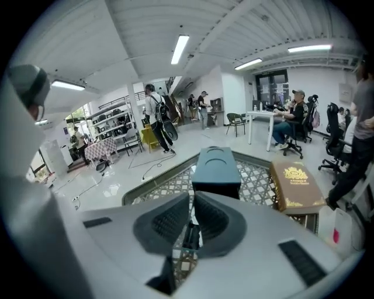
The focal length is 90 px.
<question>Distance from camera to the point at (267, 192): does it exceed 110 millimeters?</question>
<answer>yes</answer>
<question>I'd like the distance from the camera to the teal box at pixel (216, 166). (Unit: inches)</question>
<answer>12.3 inches</answer>
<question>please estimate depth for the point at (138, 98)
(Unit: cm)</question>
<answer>756.0 centimeters</answer>
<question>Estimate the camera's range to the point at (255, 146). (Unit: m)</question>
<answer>1.753 meters</answer>
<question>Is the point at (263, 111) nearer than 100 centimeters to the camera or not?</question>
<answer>no</answer>
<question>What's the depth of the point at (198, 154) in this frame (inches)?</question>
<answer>21.6 inches</answer>
